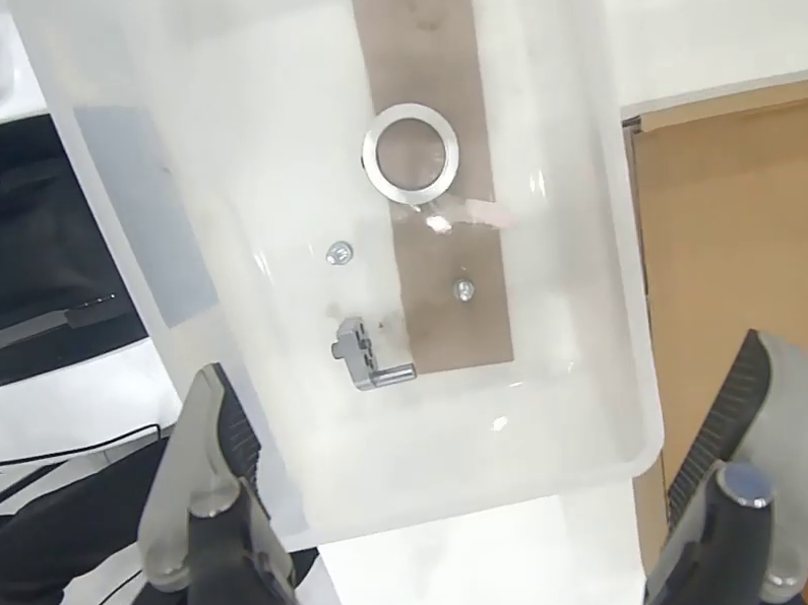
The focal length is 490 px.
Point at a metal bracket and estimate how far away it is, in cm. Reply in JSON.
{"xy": [367, 356], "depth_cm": 28.3}
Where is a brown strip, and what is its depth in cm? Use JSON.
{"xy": [431, 77], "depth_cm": 24.9}
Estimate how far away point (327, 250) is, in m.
0.272
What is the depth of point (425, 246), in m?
0.278
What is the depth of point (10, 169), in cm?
58.1
